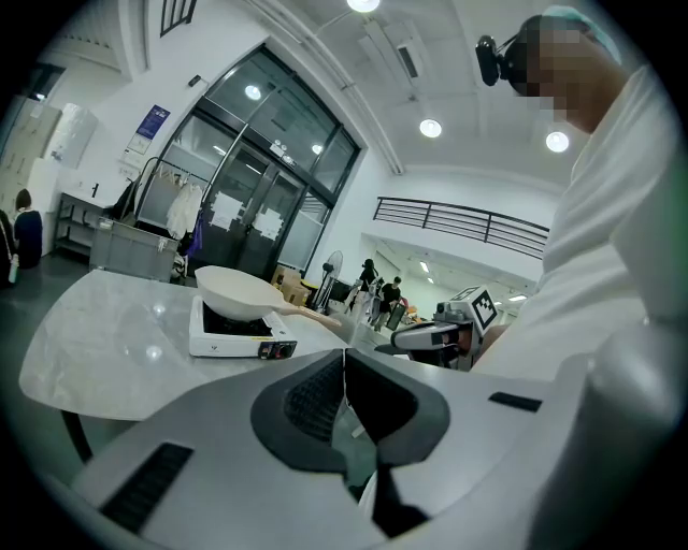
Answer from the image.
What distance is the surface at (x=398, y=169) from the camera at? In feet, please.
14.4 feet
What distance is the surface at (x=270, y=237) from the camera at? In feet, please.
10.0 feet
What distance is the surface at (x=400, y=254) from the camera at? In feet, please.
17.5 feet
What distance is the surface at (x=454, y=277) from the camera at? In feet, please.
16.2 feet
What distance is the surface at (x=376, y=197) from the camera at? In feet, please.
15.2 feet
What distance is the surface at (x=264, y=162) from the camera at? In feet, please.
8.1 feet
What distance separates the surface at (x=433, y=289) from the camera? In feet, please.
20.7 feet
